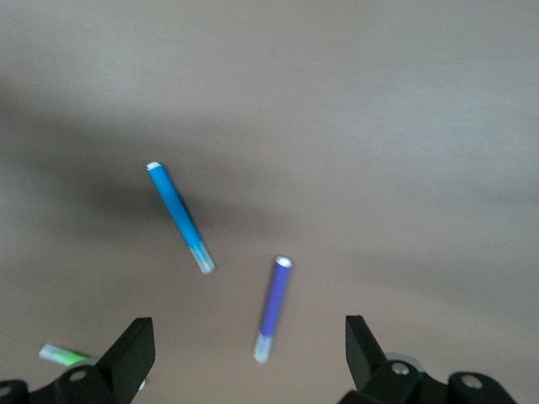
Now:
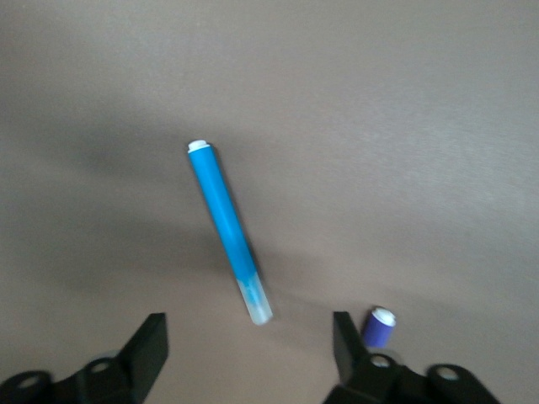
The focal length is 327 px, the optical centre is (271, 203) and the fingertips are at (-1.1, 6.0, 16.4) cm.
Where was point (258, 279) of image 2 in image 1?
[202, 245]
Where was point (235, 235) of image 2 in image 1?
[183, 218]
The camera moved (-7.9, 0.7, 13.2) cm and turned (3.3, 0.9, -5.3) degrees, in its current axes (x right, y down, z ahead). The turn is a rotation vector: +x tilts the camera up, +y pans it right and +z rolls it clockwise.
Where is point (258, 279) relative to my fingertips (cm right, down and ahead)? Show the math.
Match in image 1: (202, 245)
Lens distortion: small
Without the rotation = (202, 245) rotated by (-3.3, -0.9, 5.3) degrees = (191, 258)
Shift in x = 191 - 258 = -67 px
Pixels from centre = 191 - 271 = -80 px
Depth = (focal length * move right - pixels from centre * move ahead) / shift = (327 * (-7.9) - (-80) * 13.2) / (-67) = (-2583.3 - (-1056)) / (-67) = -1527.3 / (-67) = 22.8 cm
Right of the camera = (x - centre x) * depth / focal length = (258 - 271) * 22.8 / 327 = -0.9 cm
Down from the camera = (y - centre y) * depth / focal length = (279 - 203) * 22.8 / 327 = 5.3 cm
Offset = (right, down, depth) - fingertips = (-0.9, 5.3, 22.8) - (-1.1, 6.0, 16.4) = (0.2, -0.7, 6.4) cm
Between the fingers? no
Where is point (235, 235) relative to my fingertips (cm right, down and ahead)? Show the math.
Match in image 1: (183, 218)
Lens distortion: small
Without the rotation = (183, 218) rotated by (-3.3, -0.9, 5.3) degrees = (175, 229)
Shift in x = 175 - 235 = -60 px
Pixels from centre = 175 - 271 = -96 px
Depth = (focal length * move right - pixels from centre * move ahead) / shift = (327 * (-7.9) - (-96) * 13.2) / (-60) = (-2583.3 - (-1267.2)) / (-60) = -1316.1 / (-60) = 21.9 cm
Right of the camera = (x - centre x) * depth / focal length = (235 - 271) * 21.9 / 327 = -2.4 cm
Down from the camera = (y - centre y) * depth / focal length = (235 - 203) * 21.9 / 327 = 2.1 cm
Offset = (right, down, depth) - fingertips = (-2.4, 2.1, 21.9) - (-1.1, 6.0, 16.4) = (-1.3, -3.9, 5.5) cm
Between the fingers? no
